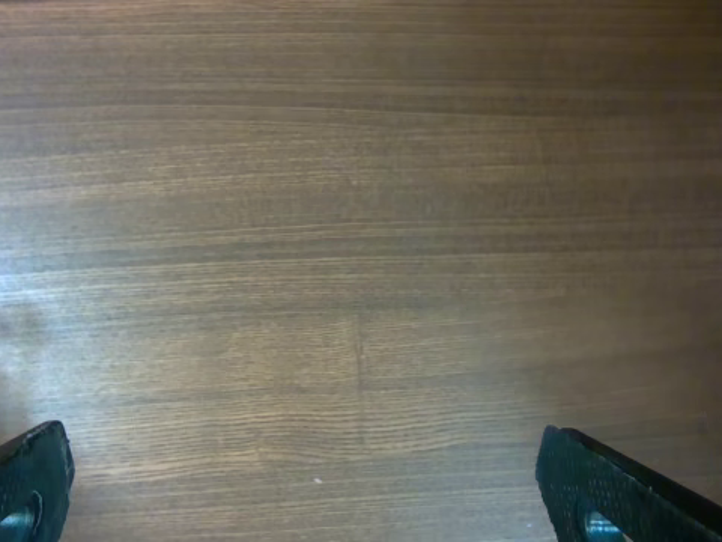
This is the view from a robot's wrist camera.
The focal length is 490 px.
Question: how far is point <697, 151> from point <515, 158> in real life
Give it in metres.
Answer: 0.164

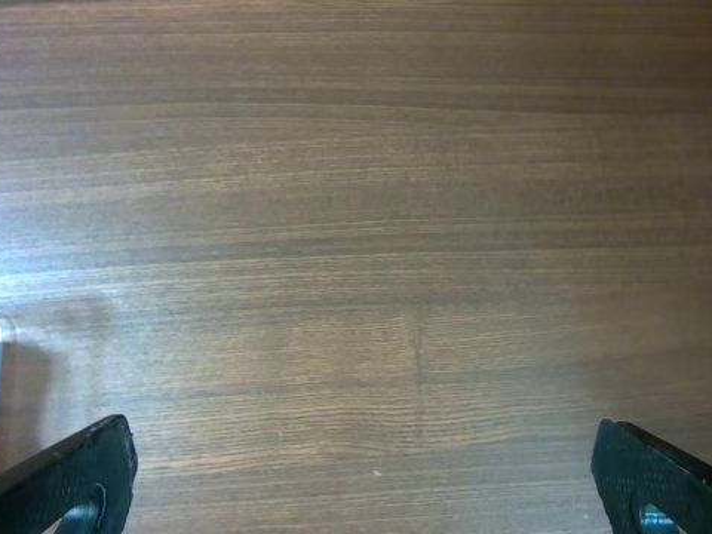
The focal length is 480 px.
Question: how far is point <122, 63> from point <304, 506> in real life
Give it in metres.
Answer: 0.377

